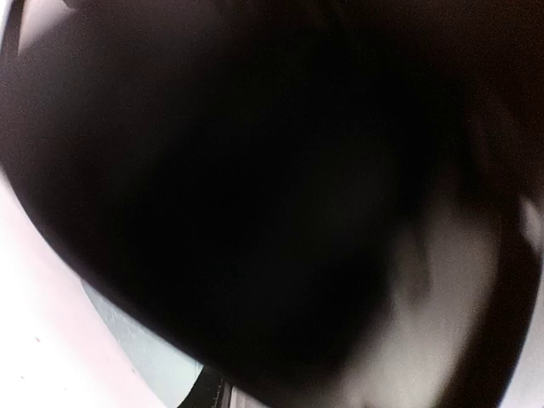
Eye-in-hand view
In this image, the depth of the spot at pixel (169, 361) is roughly 15.4 centimetres.
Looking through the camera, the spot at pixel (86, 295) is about 14.8 centimetres away.
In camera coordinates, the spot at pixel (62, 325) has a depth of 15.8 centimetres.
